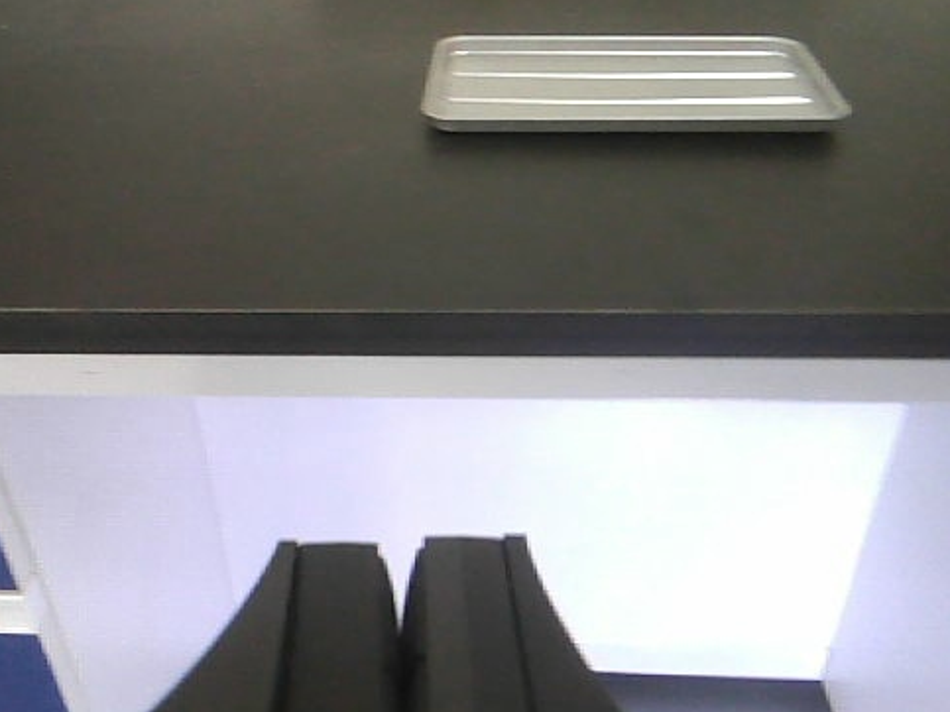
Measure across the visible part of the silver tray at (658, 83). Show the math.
True size ≈ 24.3 cm
Endpoints: (427, 83), (831, 83)
Size in pixels = 831 - 427 = 404 px
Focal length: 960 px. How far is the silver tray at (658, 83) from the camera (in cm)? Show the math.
Depth = focal length * true size / size in pixels = 960 * 24.3 / 404 = 57.7 cm
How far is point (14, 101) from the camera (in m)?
0.643
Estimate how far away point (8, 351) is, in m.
0.451
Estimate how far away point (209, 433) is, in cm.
96.0
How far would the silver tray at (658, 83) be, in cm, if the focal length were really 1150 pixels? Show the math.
Depth = focal length * true size / size in pixels = 1150 * 24.3 / 404 = 69.2 cm
